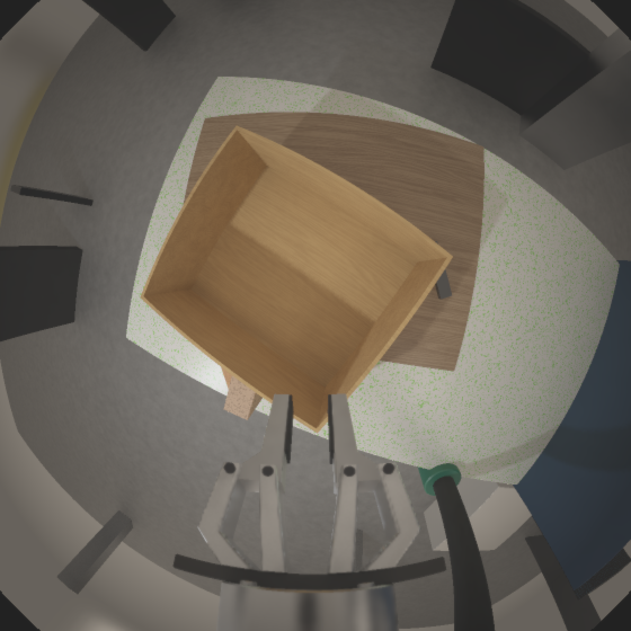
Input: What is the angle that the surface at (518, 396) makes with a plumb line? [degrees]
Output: 90°.
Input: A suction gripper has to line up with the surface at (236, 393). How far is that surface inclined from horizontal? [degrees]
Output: 0°.
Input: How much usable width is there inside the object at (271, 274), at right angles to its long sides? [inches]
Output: 10.6 inches.
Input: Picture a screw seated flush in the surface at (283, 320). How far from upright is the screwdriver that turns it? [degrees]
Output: 0°.
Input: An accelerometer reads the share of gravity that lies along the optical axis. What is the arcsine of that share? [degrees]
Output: 78°.
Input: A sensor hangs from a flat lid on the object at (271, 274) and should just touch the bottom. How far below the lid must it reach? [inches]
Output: 5.3 inches.
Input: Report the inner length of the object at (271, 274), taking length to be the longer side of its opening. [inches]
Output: 12.2 inches.
